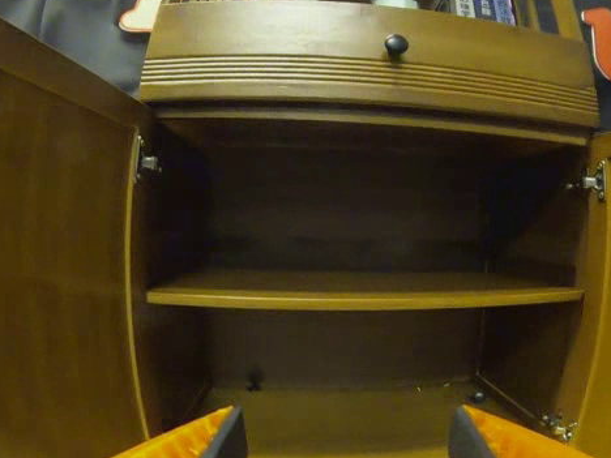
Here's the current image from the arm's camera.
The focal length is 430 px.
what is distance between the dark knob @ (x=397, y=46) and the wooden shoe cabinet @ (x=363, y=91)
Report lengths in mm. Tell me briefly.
~67 mm

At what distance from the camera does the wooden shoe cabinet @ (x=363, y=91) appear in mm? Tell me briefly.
Close to 387 mm.

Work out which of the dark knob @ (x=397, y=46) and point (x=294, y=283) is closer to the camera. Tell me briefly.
It's the dark knob @ (x=397, y=46).

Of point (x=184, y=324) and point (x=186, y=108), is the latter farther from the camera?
Nope.

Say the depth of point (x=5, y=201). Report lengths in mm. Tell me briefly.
Looks like 214 mm.

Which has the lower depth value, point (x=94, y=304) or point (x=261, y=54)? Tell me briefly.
Going with point (x=94, y=304).

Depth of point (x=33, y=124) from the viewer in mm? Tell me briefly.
It's 233 mm away.

